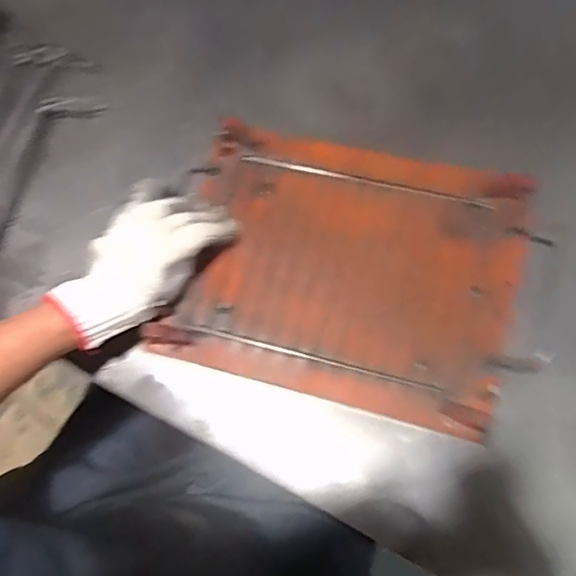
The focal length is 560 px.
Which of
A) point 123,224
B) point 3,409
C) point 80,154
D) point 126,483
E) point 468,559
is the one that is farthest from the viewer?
point 3,409

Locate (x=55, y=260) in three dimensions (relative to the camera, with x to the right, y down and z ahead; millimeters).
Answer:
(-230, -27, 546)

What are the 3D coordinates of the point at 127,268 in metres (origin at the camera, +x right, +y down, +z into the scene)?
(-0.137, -0.016, 0.474)

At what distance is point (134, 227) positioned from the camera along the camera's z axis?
1.594ft

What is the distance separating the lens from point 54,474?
53.5 cm

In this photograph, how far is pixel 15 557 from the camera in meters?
0.285

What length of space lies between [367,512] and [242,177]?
329mm

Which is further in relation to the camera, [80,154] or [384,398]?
[80,154]

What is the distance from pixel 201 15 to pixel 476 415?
0.510 meters

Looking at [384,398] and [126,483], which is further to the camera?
[126,483]

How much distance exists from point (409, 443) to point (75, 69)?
539 millimetres

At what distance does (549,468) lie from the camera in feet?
1.525

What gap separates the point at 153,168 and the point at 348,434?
1.094 ft

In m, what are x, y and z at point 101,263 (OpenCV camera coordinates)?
(-0.162, -0.021, 0.481)

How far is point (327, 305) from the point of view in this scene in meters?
0.496

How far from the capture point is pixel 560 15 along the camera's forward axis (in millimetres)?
802

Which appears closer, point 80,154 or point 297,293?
point 297,293

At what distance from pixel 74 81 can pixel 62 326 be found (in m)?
0.330

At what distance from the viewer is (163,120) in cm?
61.2

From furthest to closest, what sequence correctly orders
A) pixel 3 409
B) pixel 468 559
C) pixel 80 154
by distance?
pixel 3 409, pixel 80 154, pixel 468 559

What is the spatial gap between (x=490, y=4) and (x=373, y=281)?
0.478 m

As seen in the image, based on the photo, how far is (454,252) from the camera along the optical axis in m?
0.507

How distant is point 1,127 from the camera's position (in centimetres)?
60.8
